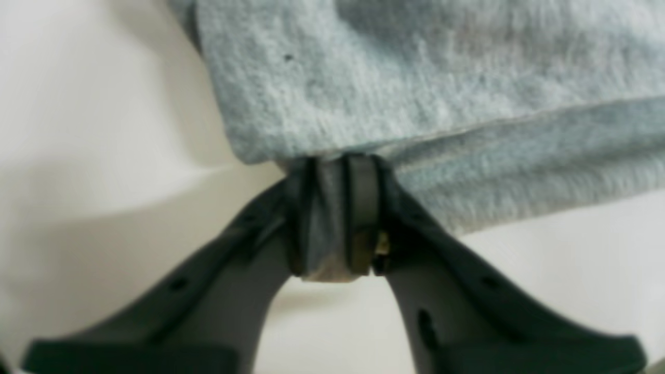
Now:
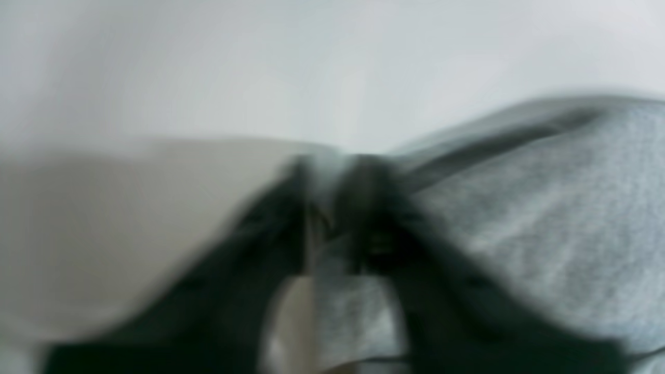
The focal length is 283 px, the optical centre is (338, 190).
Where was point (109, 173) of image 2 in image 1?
[42, 190]
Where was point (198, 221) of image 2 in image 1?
[111, 206]
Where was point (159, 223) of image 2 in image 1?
[88, 217]
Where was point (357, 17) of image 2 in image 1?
out of view
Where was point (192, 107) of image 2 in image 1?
[63, 114]
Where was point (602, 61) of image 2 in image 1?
out of view
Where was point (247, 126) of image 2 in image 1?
[103, 111]
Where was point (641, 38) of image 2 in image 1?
out of view
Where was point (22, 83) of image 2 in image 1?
out of view
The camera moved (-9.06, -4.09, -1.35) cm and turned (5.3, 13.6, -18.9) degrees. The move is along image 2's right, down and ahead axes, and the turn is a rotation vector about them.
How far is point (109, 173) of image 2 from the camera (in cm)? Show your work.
In image 1: (42, 190)
Lens distortion: small
Corrected for the turn = (42, 190) rotated by (-5.3, -13.6, 18.9) degrees = (-122, 78)
Shift in x = -122 - 109 = -231 px
Pixels from centre = -122 - 338 = -460 px
Depth = (focal length * move right - pixels from centre * move ahead) / shift = (283 * (-9.06) - (-460) * (-1.35)) / (-231) = (-2563.98 - 621) / (-231) = -3184.98 / (-231) = 13.8 cm
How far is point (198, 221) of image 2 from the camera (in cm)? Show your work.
In image 1: (111, 206)
Lens distortion: small
Corrected for the turn = (111, 206) rotated by (-5.3, -13.6, 18.9) degrees = (-21, 132)
Shift in x = -21 - 198 = -219 px
Pixels from centre = -21 - 338 = -359 px
Depth = (focal length * move right - pixels from centre * move ahead) / shift = (283 * (-9.06) - (-359) * (-1.35)) / (-219) = (-2563.98 - 484.65) / (-219) = -3048.63 / (-219) = 13.9 cm
